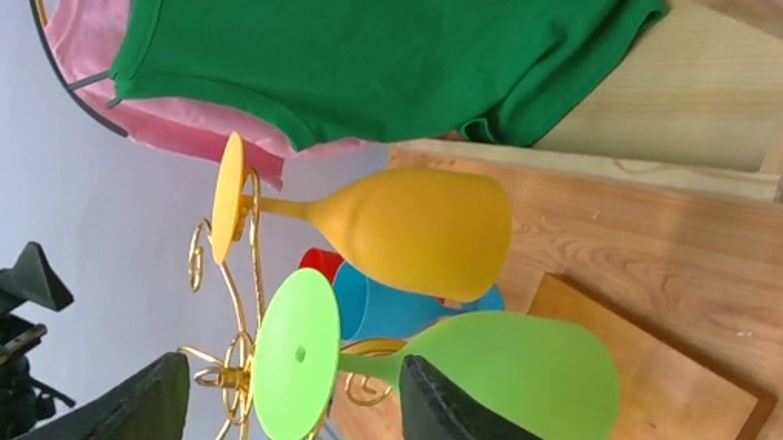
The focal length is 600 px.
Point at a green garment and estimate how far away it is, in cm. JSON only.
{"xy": [334, 33], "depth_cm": 56.3}
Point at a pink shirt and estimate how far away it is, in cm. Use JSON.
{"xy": [85, 30], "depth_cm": 61.5}
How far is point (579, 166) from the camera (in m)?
0.48
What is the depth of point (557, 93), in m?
0.57
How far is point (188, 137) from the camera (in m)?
0.71
